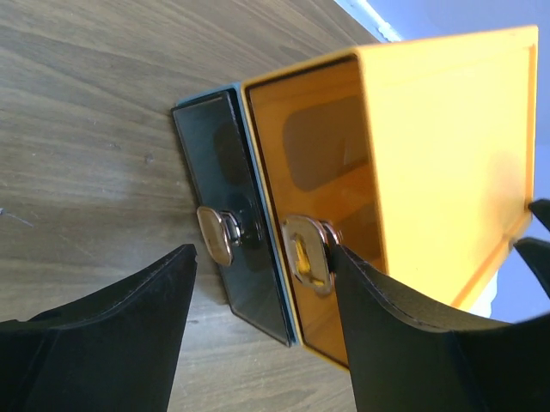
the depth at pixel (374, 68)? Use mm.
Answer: around 119 millimeters
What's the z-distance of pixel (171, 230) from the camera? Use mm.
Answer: around 230 millimeters
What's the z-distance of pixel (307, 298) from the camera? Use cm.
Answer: around 19 centimeters
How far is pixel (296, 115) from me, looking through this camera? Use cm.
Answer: around 15 centimeters
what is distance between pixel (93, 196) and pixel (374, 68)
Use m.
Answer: around 0.17 meters
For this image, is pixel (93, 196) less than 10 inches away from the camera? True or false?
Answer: true
